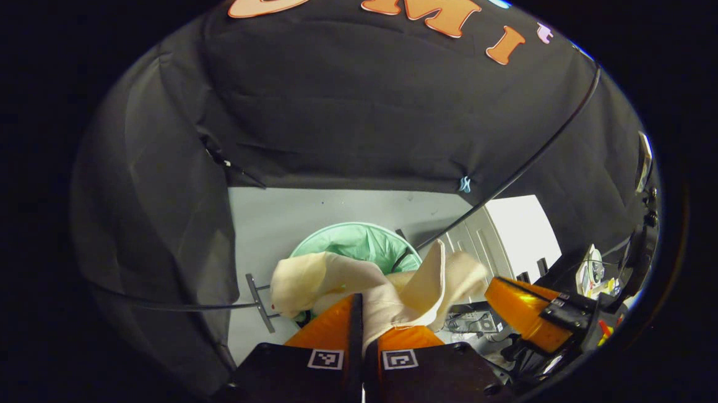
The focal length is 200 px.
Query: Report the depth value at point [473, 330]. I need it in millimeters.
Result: about 619 mm
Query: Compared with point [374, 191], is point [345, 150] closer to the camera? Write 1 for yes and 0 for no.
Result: 1
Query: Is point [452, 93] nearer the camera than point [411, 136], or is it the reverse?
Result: point [452, 93]
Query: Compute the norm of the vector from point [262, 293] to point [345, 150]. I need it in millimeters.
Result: about 795 mm
